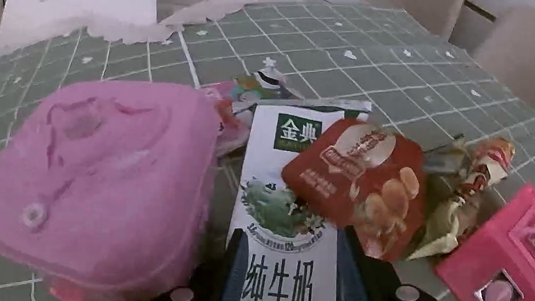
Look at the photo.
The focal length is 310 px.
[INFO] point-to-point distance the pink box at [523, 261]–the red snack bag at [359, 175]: 11.4 cm
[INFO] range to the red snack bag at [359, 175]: 14.6 cm
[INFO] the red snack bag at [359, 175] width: 7.0 cm
